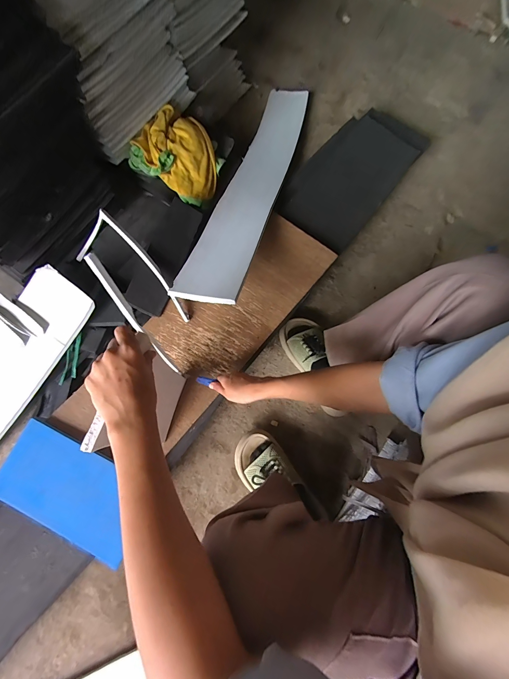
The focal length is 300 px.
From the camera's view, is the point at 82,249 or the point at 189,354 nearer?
the point at 189,354

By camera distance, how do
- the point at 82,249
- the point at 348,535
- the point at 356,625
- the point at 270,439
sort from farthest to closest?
the point at 82,249 > the point at 270,439 > the point at 348,535 > the point at 356,625

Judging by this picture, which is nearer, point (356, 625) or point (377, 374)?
point (356, 625)

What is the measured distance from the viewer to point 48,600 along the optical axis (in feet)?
1.579

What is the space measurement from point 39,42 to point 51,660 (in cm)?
101.5

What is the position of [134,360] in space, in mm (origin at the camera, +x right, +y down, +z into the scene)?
(-129, 24, 315)

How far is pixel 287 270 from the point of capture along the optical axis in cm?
69.6

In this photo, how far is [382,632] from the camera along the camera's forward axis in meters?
0.264

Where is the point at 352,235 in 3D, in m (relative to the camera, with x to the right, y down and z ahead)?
(0.268, -0.282, 0.832)

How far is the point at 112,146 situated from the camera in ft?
2.288

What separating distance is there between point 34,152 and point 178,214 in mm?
280

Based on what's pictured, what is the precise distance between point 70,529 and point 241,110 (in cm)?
117.7

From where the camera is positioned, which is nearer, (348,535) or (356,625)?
(356,625)

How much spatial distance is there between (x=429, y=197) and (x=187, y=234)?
74.7 centimetres

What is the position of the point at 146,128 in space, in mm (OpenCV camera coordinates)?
(-256, -496, 719)

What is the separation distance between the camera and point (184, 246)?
716 millimetres

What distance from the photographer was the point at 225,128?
0.834 meters

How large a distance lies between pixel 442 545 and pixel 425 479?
0.079 meters

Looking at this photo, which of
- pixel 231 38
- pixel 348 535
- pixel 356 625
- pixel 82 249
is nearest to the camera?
pixel 356 625

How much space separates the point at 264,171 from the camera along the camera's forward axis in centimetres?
82.2

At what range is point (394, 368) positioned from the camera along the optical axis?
13.20 inches

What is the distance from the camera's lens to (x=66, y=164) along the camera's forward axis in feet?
1.968

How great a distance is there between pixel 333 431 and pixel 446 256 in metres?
0.600
